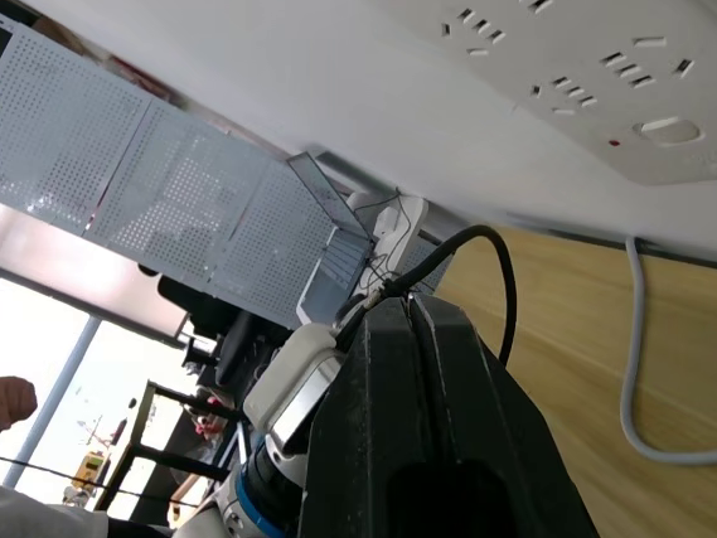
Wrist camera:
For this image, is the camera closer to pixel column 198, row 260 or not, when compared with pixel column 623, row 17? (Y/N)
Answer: N
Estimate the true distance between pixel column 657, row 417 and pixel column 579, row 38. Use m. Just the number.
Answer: 0.286
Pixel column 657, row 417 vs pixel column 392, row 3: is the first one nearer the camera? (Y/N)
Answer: N
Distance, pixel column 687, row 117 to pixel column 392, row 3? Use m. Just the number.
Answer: 0.111
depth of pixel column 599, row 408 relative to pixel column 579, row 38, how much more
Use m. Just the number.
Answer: 0.227
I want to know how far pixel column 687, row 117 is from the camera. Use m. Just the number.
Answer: 0.161
